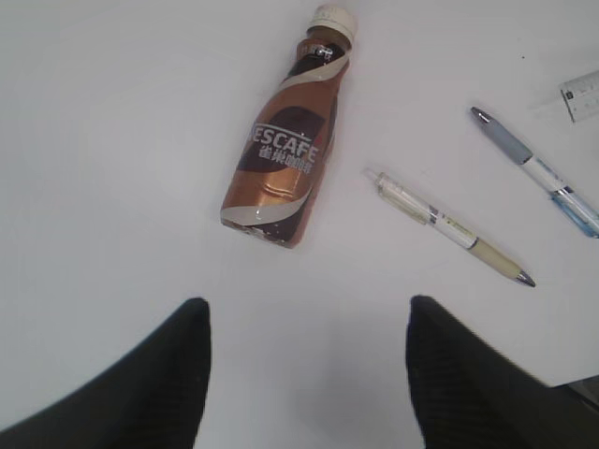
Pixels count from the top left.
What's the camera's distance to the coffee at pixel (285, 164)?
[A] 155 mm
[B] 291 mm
[B]
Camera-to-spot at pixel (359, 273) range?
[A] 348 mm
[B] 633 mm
[A]
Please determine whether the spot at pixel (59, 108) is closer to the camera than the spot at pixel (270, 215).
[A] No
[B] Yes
[A]
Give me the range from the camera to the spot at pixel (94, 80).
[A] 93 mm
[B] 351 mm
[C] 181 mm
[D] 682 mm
[B]
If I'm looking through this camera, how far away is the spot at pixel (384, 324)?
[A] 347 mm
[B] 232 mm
[A]
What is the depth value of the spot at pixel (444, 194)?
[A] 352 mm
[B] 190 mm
[A]
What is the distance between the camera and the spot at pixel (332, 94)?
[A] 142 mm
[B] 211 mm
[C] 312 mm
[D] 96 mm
[C]
